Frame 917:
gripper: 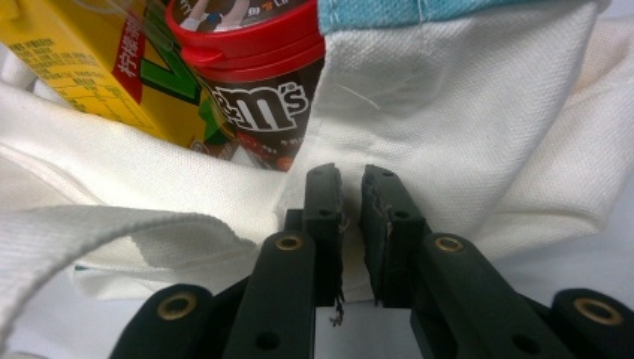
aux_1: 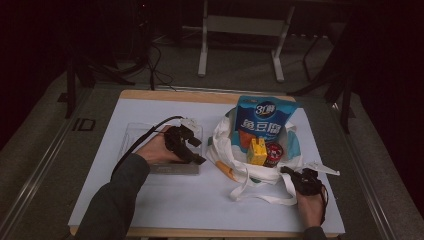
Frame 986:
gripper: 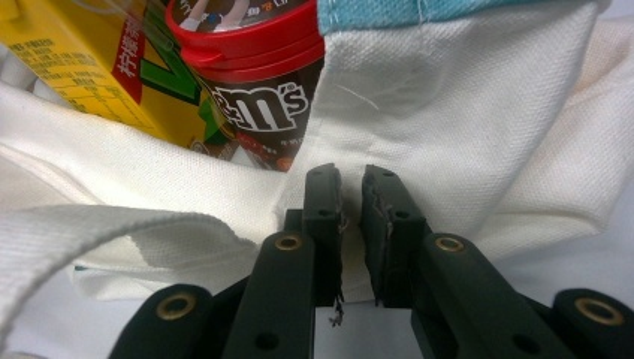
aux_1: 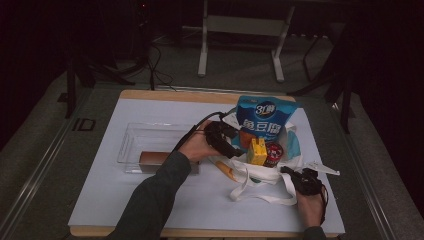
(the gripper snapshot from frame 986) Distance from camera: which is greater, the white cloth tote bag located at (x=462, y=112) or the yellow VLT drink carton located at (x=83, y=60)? the yellow VLT drink carton
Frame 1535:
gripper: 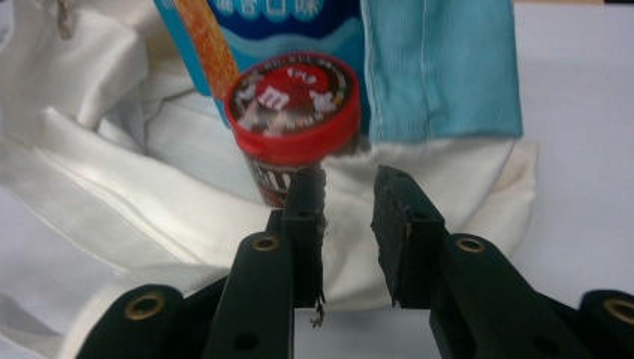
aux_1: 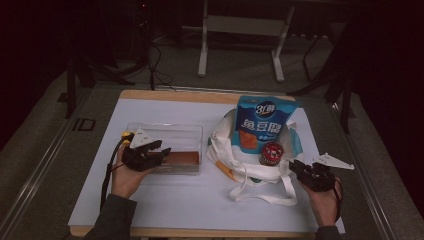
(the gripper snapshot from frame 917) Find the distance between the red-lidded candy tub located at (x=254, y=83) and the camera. about 9.5 cm
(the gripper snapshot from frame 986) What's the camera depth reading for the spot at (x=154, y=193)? about 11.9 cm
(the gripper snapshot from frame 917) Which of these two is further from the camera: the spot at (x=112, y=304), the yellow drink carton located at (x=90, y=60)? the spot at (x=112, y=304)
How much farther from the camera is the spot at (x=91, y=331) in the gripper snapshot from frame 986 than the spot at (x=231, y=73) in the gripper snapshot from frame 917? 3.4 cm
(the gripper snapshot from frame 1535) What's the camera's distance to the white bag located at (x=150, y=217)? about 16.6 cm
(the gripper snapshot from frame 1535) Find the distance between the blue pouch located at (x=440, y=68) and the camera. about 12.3 cm
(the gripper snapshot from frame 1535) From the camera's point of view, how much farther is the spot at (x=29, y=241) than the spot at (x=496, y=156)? about 7.7 cm
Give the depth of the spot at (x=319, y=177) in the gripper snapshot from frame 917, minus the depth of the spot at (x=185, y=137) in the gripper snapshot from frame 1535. -16.5 cm
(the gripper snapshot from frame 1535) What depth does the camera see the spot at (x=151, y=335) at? about 4.9 cm
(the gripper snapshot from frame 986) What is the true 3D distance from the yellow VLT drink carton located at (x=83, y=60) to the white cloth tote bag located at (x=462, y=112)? about 11.7 cm
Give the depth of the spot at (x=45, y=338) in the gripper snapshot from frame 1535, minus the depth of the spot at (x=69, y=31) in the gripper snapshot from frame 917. 6.5 cm
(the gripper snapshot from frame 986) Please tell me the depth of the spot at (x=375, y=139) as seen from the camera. about 9.4 cm
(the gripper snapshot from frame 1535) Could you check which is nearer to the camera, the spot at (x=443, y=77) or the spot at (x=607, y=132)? the spot at (x=443, y=77)
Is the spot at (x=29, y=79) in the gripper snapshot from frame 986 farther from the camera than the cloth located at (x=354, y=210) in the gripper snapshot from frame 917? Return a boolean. true
